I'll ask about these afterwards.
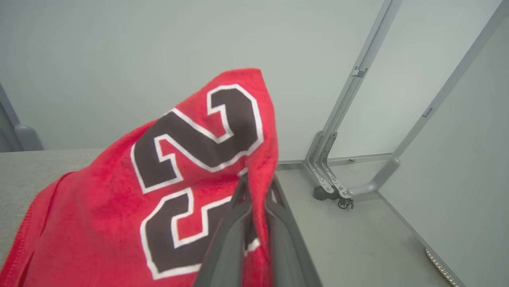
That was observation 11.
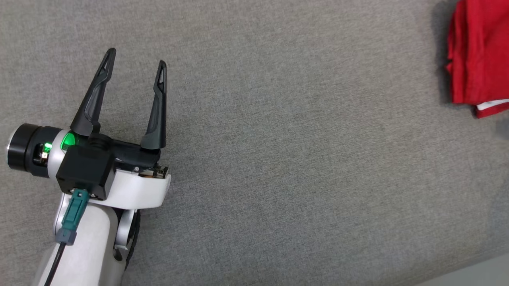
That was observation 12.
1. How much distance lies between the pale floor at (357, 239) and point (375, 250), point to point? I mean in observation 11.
64 mm
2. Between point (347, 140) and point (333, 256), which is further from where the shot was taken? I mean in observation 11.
point (347, 140)
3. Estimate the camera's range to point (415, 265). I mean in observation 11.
651 mm
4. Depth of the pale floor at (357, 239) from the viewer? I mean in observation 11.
699 mm
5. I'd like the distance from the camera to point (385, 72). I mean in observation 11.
717 mm
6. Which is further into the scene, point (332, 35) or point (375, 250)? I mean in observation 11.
point (375, 250)
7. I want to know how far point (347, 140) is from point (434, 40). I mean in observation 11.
478 mm
